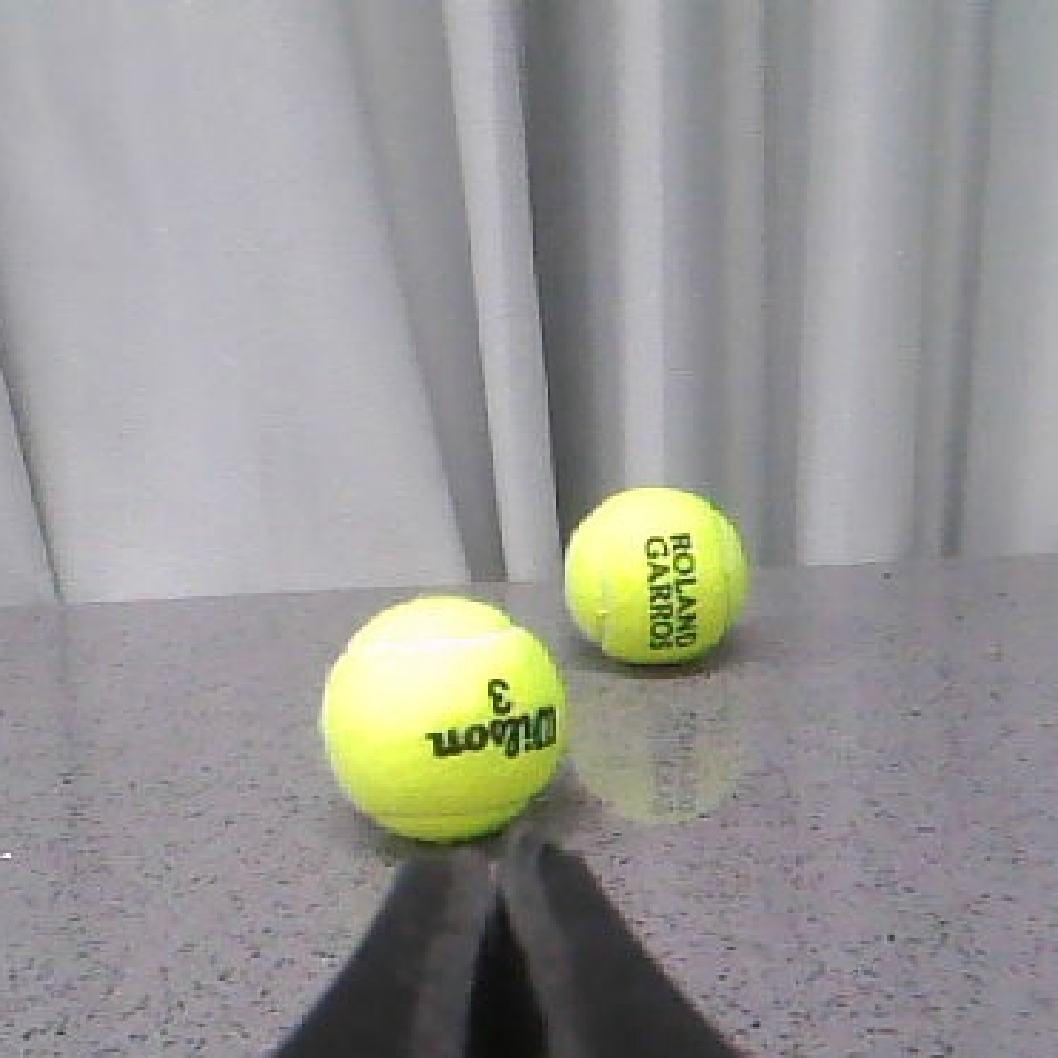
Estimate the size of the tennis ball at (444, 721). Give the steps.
Physical size ≈ 6.6 cm
Edges: (345, 646), (536, 790)
Size in pixels = √((536 − 345)² + (790 − 646)²) = 239 px
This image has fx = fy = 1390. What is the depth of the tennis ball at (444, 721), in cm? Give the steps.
Depth = focal length × physical size ÷ size in pixels = 1390 × 6.6 ÷ 239 = 38.4 cm
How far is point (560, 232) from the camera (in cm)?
63.7
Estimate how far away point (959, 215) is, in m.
0.636
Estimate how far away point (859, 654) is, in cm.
53.7
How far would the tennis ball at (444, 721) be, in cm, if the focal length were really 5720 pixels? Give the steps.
Depth = focal length × physical size ÷ size in pixels = 5720 × 6.6 ÷ 239 = 158.0 cm
